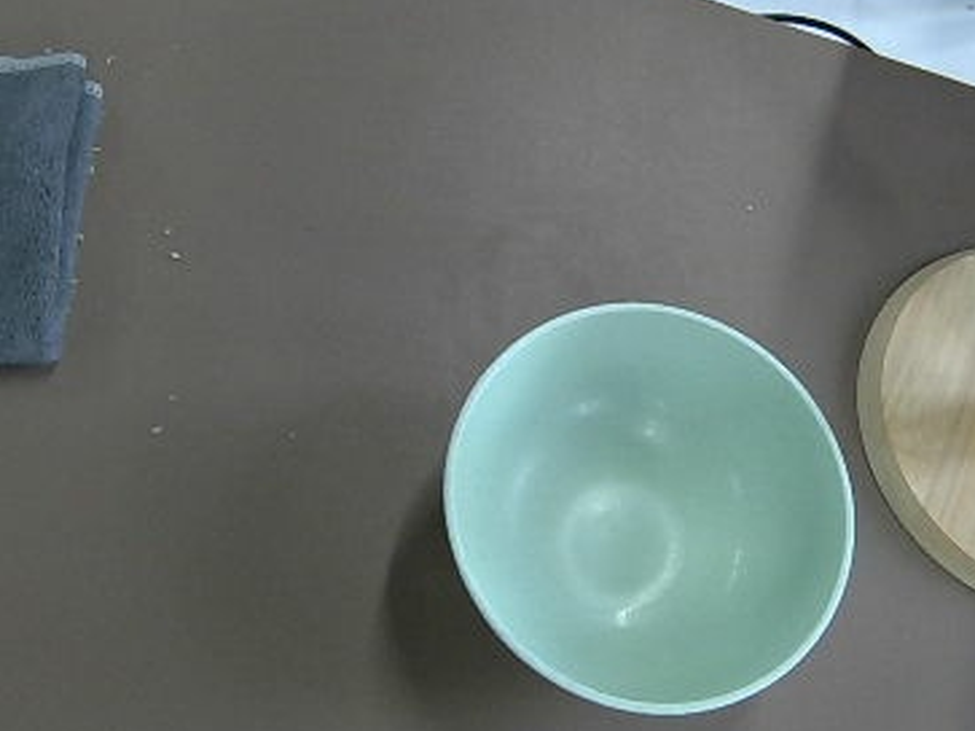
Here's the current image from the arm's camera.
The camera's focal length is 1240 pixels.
Q1. Does the green bowl at (648, 495) measure less than 20 centimeters from side to side?
A1. Yes

